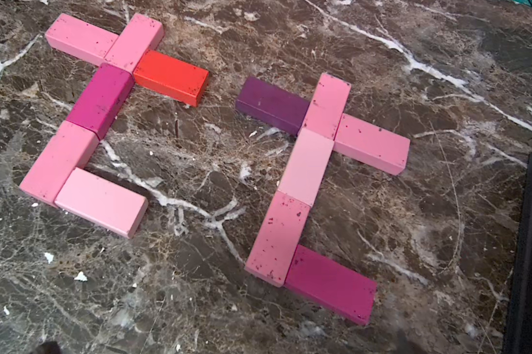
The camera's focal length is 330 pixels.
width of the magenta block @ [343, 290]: 0.030 m
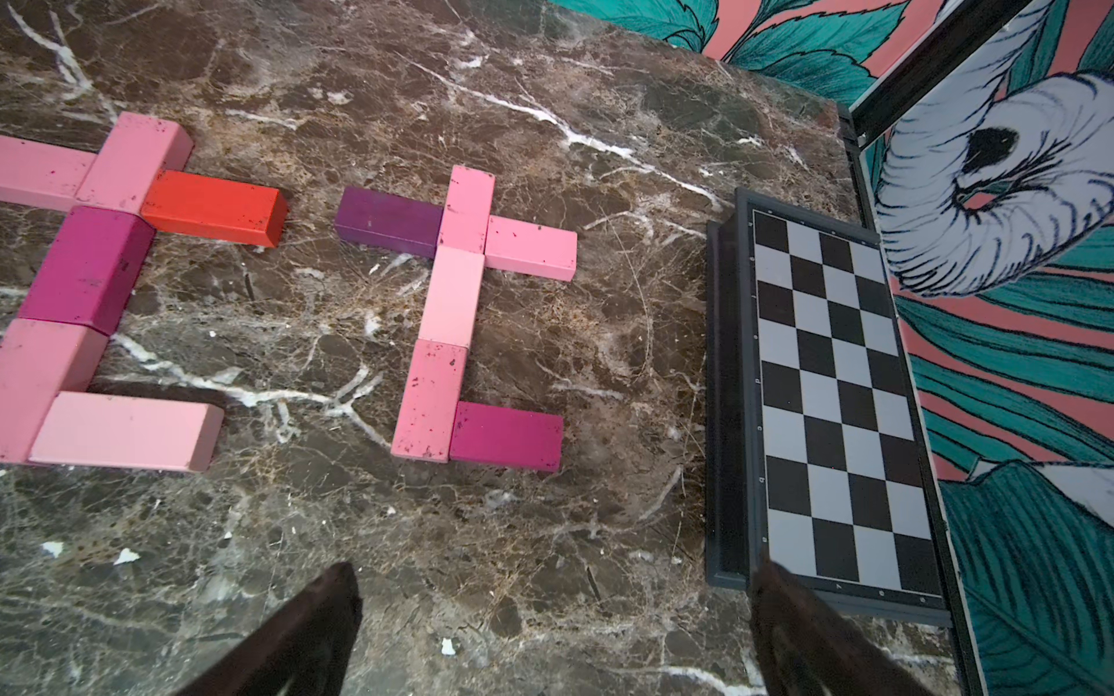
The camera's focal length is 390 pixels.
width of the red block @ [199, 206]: 0.032 m
